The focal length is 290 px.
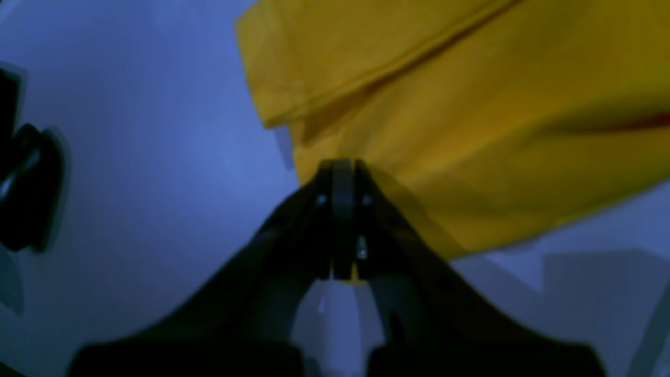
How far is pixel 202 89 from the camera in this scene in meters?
0.174

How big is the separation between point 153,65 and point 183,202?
9.8 centimetres

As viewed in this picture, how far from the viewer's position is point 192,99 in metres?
0.178

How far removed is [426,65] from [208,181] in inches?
5.41

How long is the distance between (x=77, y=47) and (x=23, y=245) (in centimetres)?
18.1

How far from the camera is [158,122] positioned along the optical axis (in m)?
0.194

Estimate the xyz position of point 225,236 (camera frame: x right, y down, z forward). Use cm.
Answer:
(-6.9, 2.7, 17.0)

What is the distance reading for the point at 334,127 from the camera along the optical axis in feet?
0.441

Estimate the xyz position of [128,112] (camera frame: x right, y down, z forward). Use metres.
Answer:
(-0.157, -0.059, 0.209)

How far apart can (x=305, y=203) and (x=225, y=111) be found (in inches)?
4.11

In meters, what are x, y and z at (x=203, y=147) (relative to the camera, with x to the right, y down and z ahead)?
(-0.085, -0.027, 0.175)

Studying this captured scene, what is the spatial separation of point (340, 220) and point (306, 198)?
0.014 metres

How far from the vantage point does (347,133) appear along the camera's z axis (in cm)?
13.2

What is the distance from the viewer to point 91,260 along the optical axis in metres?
0.241

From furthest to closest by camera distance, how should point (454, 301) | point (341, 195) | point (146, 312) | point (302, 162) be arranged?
point (146, 312)
point (302, 162)
point (341, 195)
point (454, 301)

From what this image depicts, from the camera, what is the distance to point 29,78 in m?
0.281

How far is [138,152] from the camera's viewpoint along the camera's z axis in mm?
206

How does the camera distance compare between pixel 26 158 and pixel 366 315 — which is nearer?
pixel 366 315

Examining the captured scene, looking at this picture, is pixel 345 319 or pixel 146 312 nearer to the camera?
pixel 345 319

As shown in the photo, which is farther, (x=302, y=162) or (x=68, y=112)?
(x=68, y=112)

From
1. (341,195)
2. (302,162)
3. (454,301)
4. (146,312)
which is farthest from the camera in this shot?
(146,312)

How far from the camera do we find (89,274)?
243 millimetres

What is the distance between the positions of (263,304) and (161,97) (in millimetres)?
186
